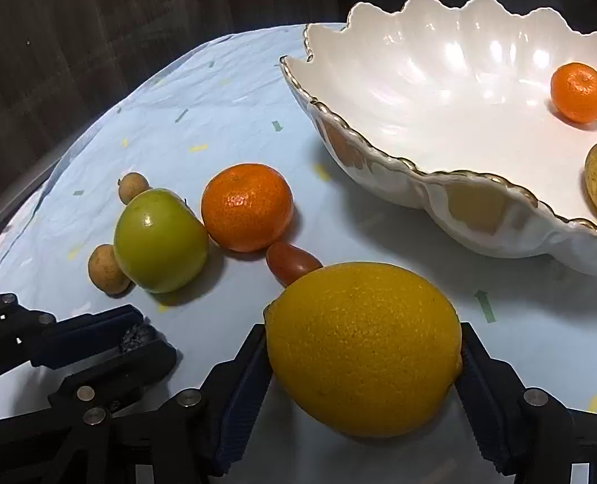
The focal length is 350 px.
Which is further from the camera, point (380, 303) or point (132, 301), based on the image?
point (132, 301)

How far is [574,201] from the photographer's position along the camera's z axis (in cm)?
14.1

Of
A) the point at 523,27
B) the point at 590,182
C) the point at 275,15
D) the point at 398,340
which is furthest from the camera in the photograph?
the point at 275,15

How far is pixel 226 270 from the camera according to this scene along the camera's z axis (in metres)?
0.169

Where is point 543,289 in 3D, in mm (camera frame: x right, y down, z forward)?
(106, 22, 123)

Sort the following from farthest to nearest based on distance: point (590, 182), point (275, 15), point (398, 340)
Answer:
1. point (275, 15)
2. point (590, 182)
3. point (398, 340)

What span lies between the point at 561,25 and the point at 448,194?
27.2 centimetres

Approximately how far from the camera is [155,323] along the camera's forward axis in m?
0.156

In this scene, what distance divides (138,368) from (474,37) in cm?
32.9

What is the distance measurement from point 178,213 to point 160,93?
251 mm

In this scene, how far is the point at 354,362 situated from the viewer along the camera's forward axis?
8.0cm

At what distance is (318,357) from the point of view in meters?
0.085

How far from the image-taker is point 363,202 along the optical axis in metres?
0.180

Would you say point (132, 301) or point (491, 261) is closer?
point (491, 261)

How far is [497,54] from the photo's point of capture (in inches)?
9.01

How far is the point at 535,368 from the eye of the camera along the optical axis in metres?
0.104

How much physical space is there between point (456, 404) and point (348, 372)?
57 millimetres

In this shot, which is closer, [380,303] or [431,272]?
[380,303]

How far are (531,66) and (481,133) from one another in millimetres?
116

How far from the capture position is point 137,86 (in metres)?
0.509

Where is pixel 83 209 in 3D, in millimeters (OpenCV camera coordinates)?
(-166, -23, 228)

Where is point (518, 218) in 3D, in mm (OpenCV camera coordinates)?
(58, -6, 79)

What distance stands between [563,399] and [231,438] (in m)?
0.117
